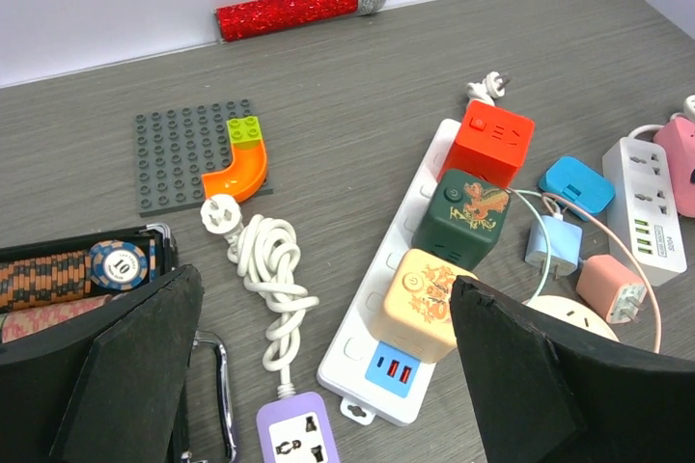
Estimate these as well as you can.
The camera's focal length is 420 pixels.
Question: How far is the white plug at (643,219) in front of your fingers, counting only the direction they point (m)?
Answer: 0.18 m.

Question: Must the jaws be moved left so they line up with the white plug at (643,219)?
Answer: No.

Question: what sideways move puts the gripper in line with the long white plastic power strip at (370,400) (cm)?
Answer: 3 cm to the right.

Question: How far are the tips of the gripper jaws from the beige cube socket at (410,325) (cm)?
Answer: 14 cm.

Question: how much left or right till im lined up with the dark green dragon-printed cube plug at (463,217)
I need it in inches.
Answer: 4 in to the right.

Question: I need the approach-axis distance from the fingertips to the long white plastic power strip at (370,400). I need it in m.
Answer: 0.02 m.

